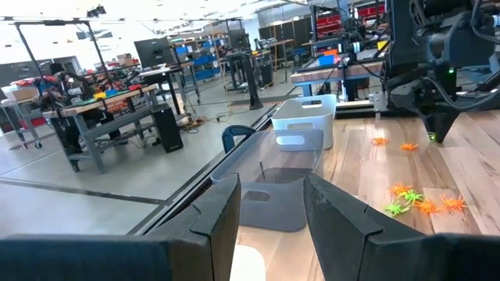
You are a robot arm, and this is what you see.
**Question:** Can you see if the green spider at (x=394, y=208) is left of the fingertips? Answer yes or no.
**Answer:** no

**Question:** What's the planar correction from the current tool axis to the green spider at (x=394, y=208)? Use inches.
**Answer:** Go 7.4 in right and 5.9 in down.

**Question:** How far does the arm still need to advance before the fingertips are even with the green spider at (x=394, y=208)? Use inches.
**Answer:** It's 7.9 in.

